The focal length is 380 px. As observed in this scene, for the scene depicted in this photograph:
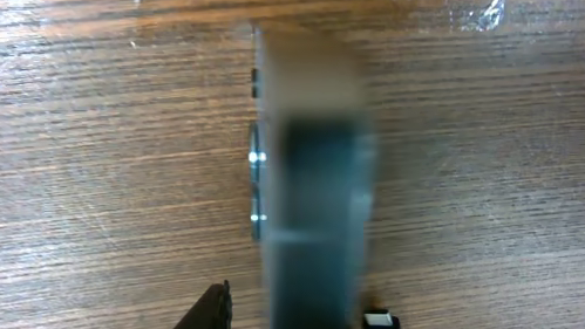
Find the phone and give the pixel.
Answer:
(312,193)

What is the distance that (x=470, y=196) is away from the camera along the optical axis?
0.12 m

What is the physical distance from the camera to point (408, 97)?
103 millimetres

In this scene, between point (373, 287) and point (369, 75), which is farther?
point (373, 287)

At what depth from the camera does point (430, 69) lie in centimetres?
10.1

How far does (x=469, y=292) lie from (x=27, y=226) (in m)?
0.14

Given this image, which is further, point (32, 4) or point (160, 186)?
point (160, 186)

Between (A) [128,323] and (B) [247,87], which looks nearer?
(B) [247,87]

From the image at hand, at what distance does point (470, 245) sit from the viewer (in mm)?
127

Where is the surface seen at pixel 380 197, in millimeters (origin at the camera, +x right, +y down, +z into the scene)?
(26, 10, 113)

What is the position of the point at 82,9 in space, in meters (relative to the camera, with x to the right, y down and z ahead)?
(-0.046, -0.034, 0.081)

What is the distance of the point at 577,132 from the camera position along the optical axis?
0.12 meters

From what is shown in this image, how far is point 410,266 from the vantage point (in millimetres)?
125

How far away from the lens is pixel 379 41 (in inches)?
3.78

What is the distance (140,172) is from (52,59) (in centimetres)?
3.3

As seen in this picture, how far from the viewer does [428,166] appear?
0.11 m

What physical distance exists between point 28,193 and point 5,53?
3.5cm
